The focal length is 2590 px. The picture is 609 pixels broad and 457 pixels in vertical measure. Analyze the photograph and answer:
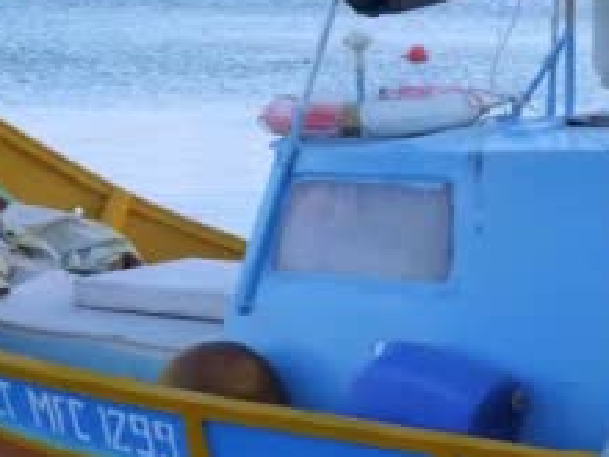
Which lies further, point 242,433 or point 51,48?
point 51,48

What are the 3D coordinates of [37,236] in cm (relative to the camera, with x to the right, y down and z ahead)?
(-137, 4, 1328)

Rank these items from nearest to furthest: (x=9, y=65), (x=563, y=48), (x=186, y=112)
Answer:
(x=563, y=48) < (x=186, y=112) < (x=9, y=65)

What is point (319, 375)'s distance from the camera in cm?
1043

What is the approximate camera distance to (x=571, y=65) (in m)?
10.8

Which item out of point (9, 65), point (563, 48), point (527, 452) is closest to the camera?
point (527, 452)

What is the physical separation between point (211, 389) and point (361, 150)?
113 centimetres

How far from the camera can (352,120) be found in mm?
10567

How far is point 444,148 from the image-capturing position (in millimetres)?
10228

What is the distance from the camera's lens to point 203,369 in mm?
10405

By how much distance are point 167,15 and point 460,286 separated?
5331 cm

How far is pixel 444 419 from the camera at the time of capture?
9748 mm

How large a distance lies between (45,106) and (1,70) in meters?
7.91

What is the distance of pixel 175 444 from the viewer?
10294 millimetres

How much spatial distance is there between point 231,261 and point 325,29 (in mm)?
3796

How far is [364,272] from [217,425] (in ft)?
2.85

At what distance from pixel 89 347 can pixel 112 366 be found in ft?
0.49

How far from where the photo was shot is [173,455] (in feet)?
33.9

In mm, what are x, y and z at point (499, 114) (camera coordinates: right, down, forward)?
(841, -491, 11264)

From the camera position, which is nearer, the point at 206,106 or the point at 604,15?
the point at 604,15

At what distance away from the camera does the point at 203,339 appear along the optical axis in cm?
1141

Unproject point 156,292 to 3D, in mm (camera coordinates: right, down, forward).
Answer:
(-678, 293, 11859)

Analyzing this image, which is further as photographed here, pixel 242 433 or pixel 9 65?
pixel 9 65
